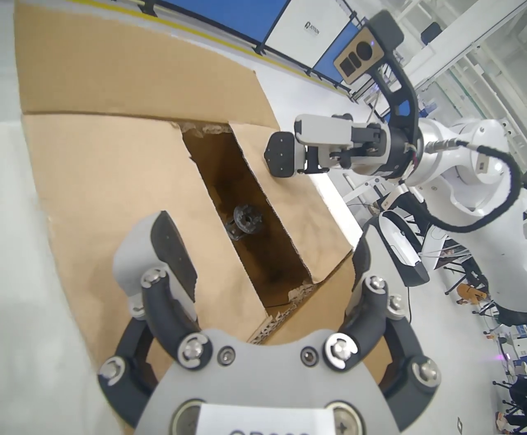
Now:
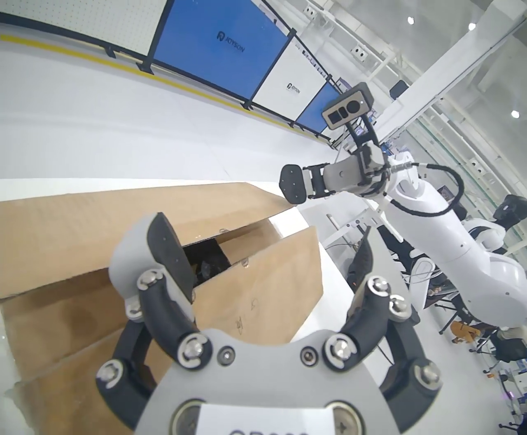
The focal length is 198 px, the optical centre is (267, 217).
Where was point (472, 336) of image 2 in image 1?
[478, 298]
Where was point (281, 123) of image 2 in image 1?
[296, 70]
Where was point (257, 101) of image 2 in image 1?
[271, 44]
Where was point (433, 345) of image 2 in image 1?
[438, 305]
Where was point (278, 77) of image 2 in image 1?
[294, 15]
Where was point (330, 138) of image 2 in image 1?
[350, 89]
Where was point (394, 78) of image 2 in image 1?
[426, 20]
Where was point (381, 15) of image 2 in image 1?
out of view
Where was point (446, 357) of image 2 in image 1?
[449, 316]
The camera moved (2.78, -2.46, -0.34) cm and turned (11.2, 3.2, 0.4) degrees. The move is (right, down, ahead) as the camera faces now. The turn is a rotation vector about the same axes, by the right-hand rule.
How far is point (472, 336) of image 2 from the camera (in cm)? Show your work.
In image 1: (478, 298)
Lens distortion: too large to triangulate
Depth ≈ 264.7 cm
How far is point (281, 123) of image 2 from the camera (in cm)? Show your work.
In image 1: (296, 70)
Lens distortion: too large to triangulate
Depth ≈ 373.3 cm
